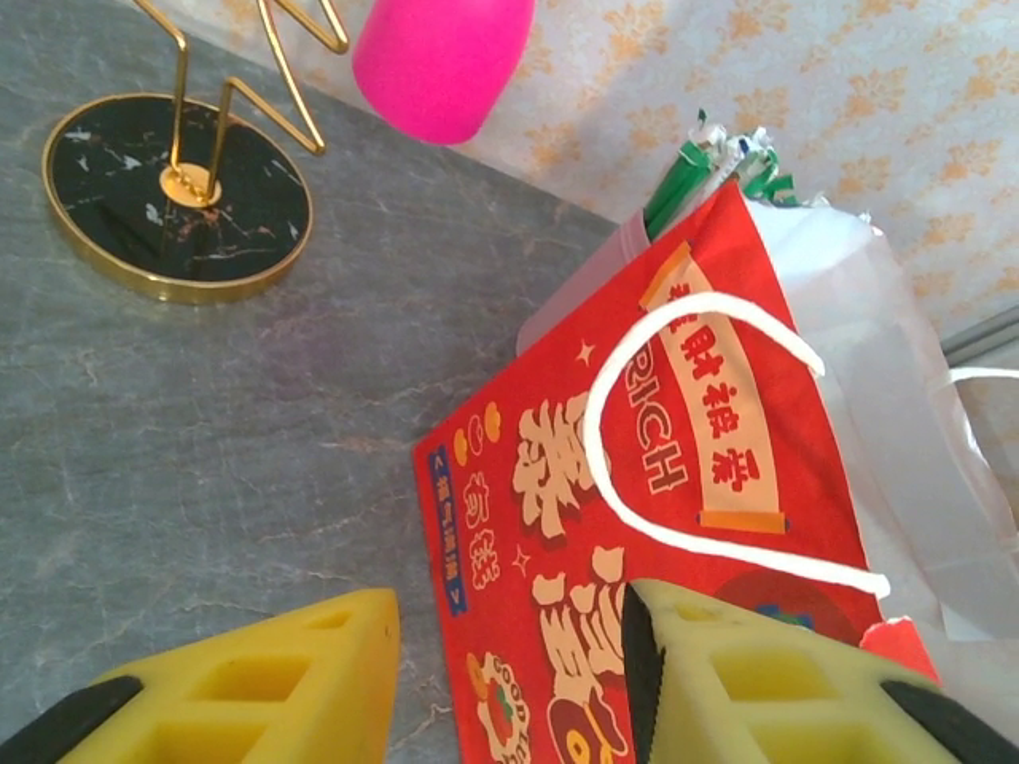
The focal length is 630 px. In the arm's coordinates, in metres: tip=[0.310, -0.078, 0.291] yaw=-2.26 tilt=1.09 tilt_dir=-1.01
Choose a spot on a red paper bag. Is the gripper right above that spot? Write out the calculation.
Red paper bag: at (720, 441)
Spot straight below the gripper: (213, 717)
Error right in the picture ≈ 0.108 m
Error up in the picture ≈ 0.073 m
Picture right, in the arm's axes = (cos(yaw), sin(yaw)) = (cos(-2.26), sin(-2.26)) = (-0.636, -0.772)
Picture up, in the arm's axes = (-sin(yaw), cos(yaw)) = (0.772, -0.636)
Move = error right × picture right + error up × picture up = 0.108 × (-0.636, -0.772) + 0.073 × (0.772, -0.636) = (-0.012, -0.130) m
New position = tip + move = (0.310, -0.078) + (-0.012, -0.130) = (0.298, -0.208) m
Distance to move = √((-0.012)² + (-0.130)²) = 0.131 m
Lined up (within 0.02 m)? 0.131 ≥ 0.02, so no
